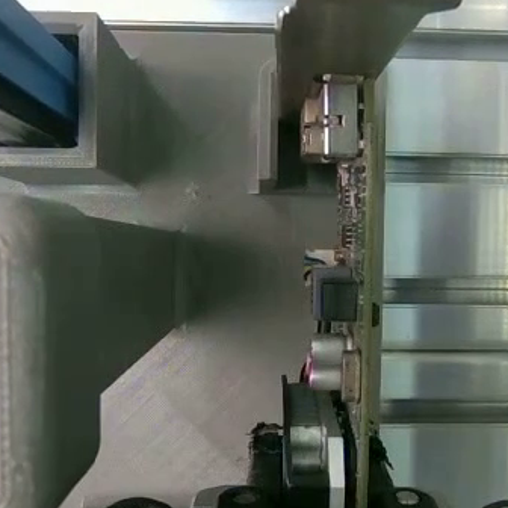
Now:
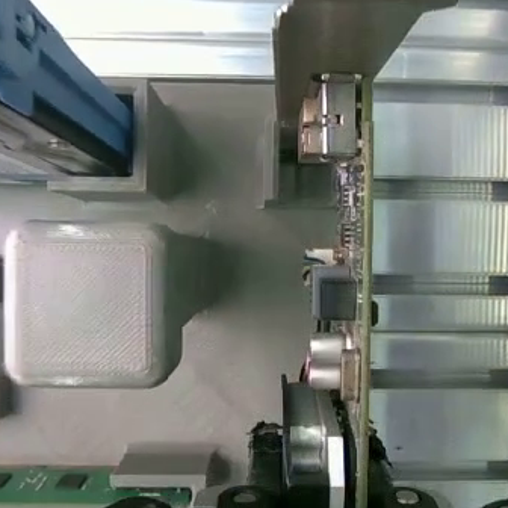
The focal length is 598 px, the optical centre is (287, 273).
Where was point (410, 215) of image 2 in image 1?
[442, 203]
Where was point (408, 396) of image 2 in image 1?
[441, 432]
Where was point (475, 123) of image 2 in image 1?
out of view
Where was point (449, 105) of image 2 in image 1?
[495, 62]
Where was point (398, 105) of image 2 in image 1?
[429, 63]
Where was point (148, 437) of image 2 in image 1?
[111, 487]
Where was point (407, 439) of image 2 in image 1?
[440, 486]
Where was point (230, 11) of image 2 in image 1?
out of view
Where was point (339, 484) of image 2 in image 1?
moved
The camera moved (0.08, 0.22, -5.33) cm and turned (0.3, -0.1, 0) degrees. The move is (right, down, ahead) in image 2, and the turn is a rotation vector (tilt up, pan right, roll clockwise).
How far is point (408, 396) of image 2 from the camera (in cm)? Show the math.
In image 1: (441, 432)
Lens distortion: small
With the camera's turn undone = (441, 432) rotated by (-0.3, 0.1, 0) degrees = (442, 435)
Parallax in y = 435 - 396 = 39 px
Pixels from centre = 435 - 273 = 162 px
Depth = (focal length * move down - pixels from centre * move ahead) / parallax = (598 * 0.22 - 162 * (-5.33)) / 39 = (131.56 - (-863.46)) / 39 = 995.02 / 39 = 25.5 cm
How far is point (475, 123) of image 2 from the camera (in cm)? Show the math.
In image 1: out of view, so can't triangulate
Depth by eye: about 24.7 cm
